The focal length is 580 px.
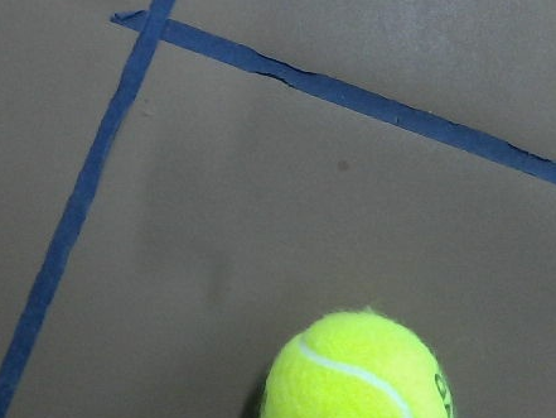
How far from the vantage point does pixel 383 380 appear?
0.184 metres

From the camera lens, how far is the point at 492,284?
0.240 meters

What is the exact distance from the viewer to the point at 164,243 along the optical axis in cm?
24.7

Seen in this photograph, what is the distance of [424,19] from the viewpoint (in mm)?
241

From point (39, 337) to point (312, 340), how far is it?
0.401 ft

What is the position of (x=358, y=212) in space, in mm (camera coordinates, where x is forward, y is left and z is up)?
(243, -34, -2)

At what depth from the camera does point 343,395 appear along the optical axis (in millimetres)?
183

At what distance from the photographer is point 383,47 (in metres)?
0.242

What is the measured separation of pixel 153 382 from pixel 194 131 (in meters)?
0.105

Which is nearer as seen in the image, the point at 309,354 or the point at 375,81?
the point at 309,354

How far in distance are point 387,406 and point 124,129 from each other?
15.1 centimetres

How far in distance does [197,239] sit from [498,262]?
125mm

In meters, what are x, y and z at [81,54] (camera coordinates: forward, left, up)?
(0.249, 0.084, 0.066)

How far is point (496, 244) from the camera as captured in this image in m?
0.240

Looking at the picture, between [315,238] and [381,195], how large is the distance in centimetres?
3.3

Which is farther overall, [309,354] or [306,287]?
[306,287]

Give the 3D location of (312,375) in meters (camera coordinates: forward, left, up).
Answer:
(0.188, -0.011, -0.052)

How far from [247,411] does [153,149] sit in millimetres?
115

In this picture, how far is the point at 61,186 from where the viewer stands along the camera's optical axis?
0.816ft

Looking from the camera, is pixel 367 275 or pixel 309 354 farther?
pixel 367 275

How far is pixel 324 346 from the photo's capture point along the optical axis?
0.192 meters
